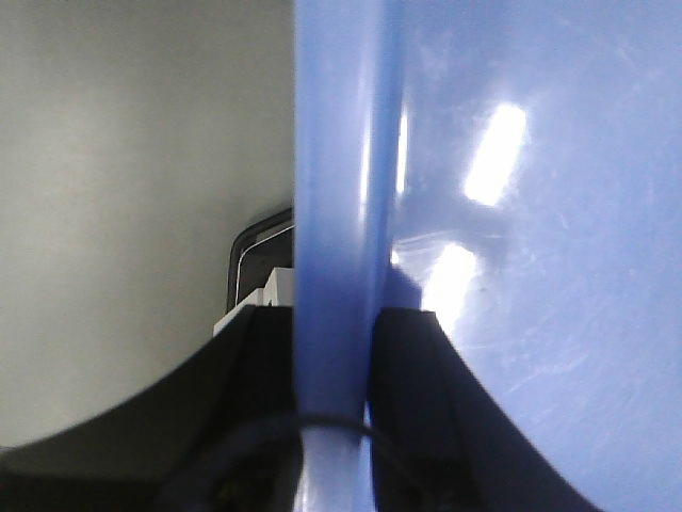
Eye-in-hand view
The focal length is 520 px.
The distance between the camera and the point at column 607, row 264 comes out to 123 mm.
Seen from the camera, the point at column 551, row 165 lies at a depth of 117 mm.
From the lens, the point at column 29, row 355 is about 1122 mm away.
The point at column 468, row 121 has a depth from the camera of 114 mm.
